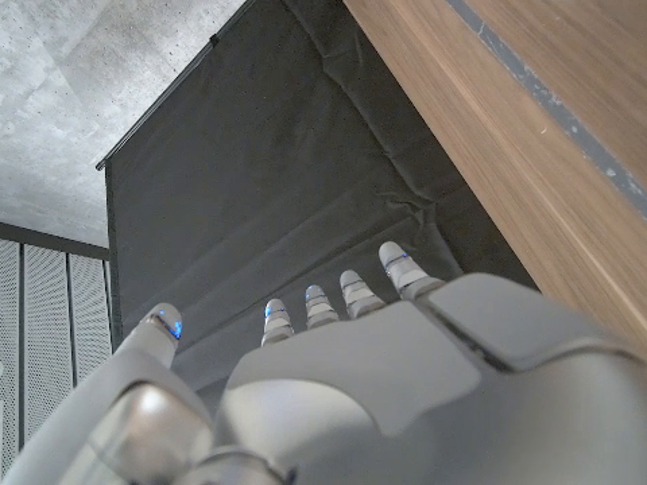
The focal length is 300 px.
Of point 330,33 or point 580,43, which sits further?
point 330,33

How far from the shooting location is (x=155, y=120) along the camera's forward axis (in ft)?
2.988

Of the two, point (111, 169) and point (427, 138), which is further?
point (111, 169)

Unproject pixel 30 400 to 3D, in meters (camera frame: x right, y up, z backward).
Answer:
(-1.090, -0.544, -0.946)

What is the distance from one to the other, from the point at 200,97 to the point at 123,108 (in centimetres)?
38.7

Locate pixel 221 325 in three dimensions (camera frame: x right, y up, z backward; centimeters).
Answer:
(-21.5, -16.0, -60.0)

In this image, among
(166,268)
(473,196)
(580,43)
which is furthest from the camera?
(166,268)

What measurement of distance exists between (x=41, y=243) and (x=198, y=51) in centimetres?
112.7

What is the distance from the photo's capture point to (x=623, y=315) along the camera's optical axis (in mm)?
319

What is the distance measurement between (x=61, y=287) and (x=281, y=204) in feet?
4.259

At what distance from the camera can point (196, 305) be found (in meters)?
0.640

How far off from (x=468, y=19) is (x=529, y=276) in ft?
1.055

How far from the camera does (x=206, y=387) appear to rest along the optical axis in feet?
1.876

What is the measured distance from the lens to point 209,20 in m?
0.915

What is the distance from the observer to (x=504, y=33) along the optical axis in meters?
0.274

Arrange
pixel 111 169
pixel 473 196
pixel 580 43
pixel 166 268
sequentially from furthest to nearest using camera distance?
pixel 111 169, pixel 166 268, pixel 473 196, pixel 580 43

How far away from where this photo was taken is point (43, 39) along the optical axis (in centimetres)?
74.8

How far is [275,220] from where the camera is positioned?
62.5cm

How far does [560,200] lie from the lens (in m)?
0.318

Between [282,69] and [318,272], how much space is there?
492mm

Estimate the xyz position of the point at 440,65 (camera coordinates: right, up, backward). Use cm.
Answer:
(14.0, 20.3, -40.8)

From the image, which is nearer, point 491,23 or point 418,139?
point 491,23

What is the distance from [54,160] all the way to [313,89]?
1.068 meters
